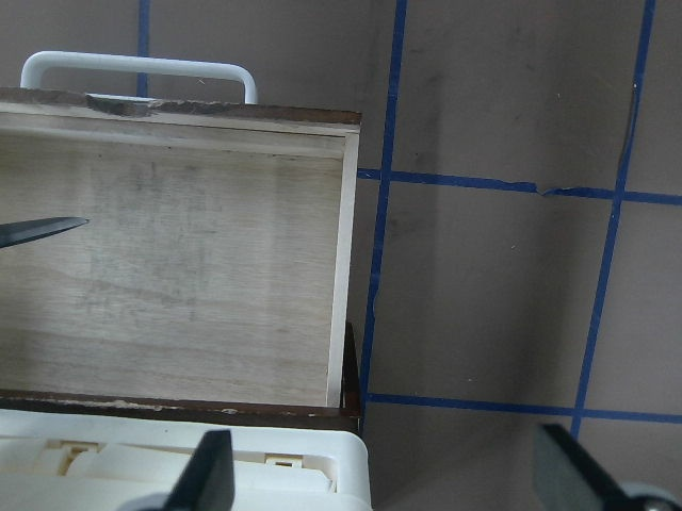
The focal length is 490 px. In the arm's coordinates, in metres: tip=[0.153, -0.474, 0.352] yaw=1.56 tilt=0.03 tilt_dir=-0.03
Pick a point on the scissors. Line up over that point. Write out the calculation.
Scissors: pixel (15, 233)
Going straight down, the gripper lands at: (356, 270)
Error right in the picture ≈ -0.201 m
Error up in the picture ≈ 0.059 m
Picture right, in the arm's axes = (cos(yaw), sin(yaw)) = (cos(1.56), sin(1.56)) = (0.011, 1.000)
Picture up, in the arm's axes = (-sin(yaw), cos(yaw)) = (-1.000, 0.011)
Move = error right · picture right + error up · picture up = -0.201 · (0.011, 1.000) + 0.059 · (-1.000, 0.011) = (-0.061, -0.200) m
Goal = tip + move = (0.153, -0.474) + (-0.061, -0.200) = (0.092, -0.674) m
Distance to move = √((-0.061)² + (-0.200)²) = 0.209 m
Lined up to begin with (within 0.02 m)? 0.209 ≥ 0.02, so no
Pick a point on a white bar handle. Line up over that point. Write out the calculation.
White bar handle: pixel (41, 61)
Going straight down, the gripper lands at: (356, 270)
Error right in the picture ≈ -0.225 m
Error up in the picture ≈ 0.177 m
Picture right, in the arm's axes = (cos(yaw), sin(yaw)) = (cos(1.56), sin(1.56)) = (0.011, 1.000)
Picture up, in the arm's axes = (-sin(yaw), cos(yaw)) = (-1.000, 0.011)
Move = error right · picture right + error up · picture up = -0.225 · (0.011, 1.000) + 0.177 · (-1.000, 0.011) = (-0.179, -0.223) m
Goal = tip + move = (0.153, -0.474) + (-0.179, -0.223) = (-0.026, -0.697) m
Distance to move = √((-0.179)² + (-0.223)²) = 0.286 m
Lined up to begin with (within 0.02 m)? 0.286 ≥ 0.02, so no
